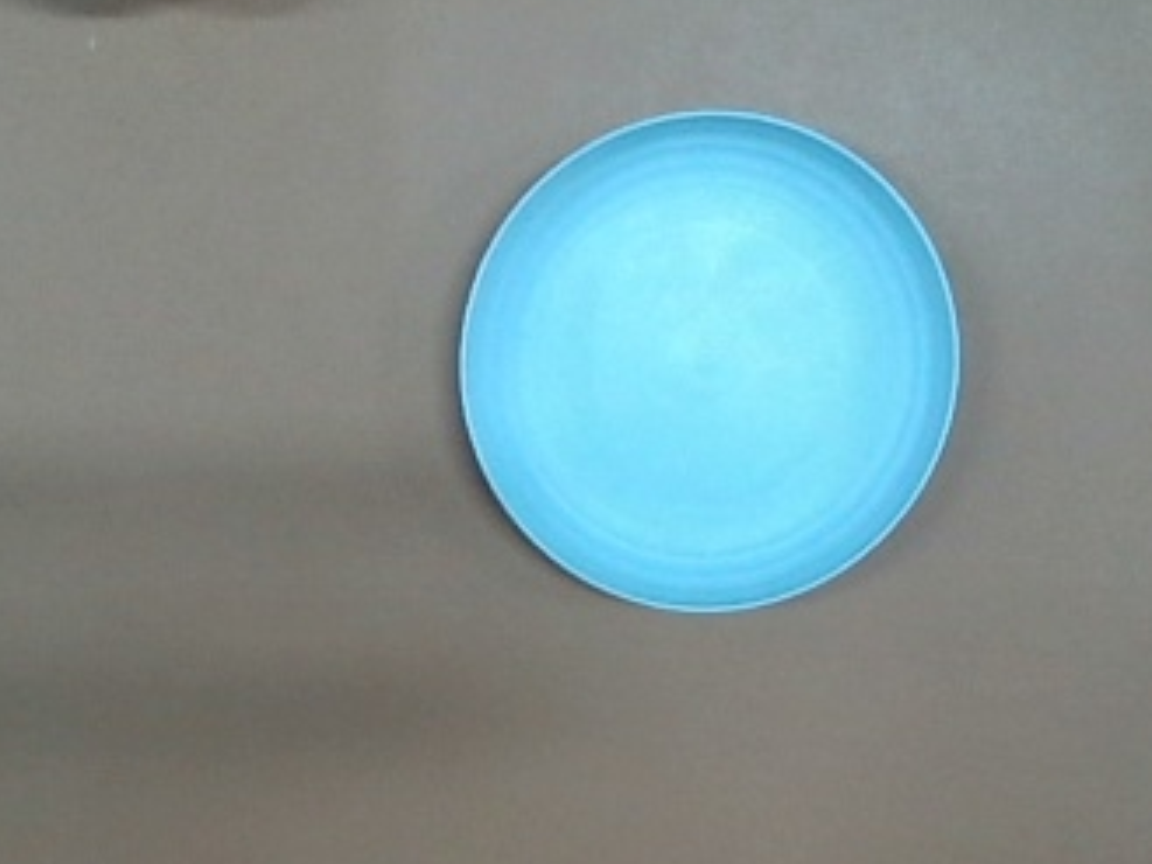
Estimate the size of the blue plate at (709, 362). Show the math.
Real size ≈ 20.1 cm
Edges: (709, 113), (709, 610)
Size in the image = 610 - 113 = 497 px
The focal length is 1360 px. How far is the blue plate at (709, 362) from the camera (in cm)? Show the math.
Depth = focal length · real size / size in the image = 1360 · 20.1 / 497 = 55.0 cm
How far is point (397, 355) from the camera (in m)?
0.561
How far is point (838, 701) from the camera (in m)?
0.591
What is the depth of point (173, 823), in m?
0.600
